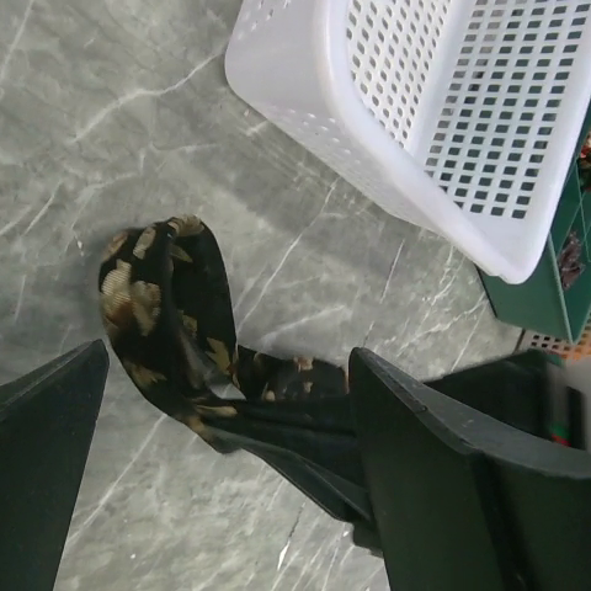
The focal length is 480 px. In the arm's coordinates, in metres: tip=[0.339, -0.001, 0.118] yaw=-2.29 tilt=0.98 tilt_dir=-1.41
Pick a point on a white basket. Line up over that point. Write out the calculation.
White basket: pixel (447, 105)
Going straight down, the gripper lands at: (142, 326)
Offset right in the image ≈ 0.282 m
Offset up in the image ≈ 0.124 m
Image right, in the arm's axes = (cos(yaw), sin(yaw)) = (cos(-2.29), sin(-2.29)) = (-0.659, -0.752)
Image up, in the arm's axes = (-sin(yaw), cos(yaw)) = (0.752, -0.659)
Move = offset right × image right + offset up × image up = 0.282 × (-0.659, -0.752) + 0.124 × (0.752, -0.659) = (-0.093, -0.294) m
Goal = tip + move = (0.339, -0.001) + (-0.093, -0.294) = (0.246, -0.295) m
Distance to move = √((-0.093)² + (-0.294)²) = 0.308 m
Already lined up (within 0.02 m)? 0.308 ≥ 0.02, so no
